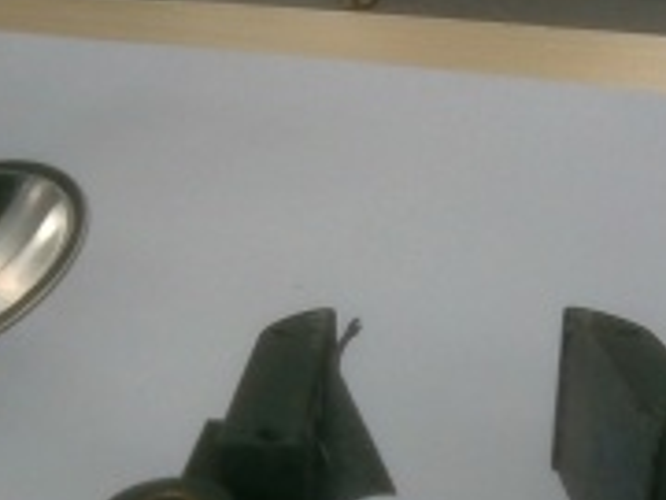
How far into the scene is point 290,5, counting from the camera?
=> 2044 mm
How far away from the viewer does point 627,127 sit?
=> 376 mm
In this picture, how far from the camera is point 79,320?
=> 351 mm
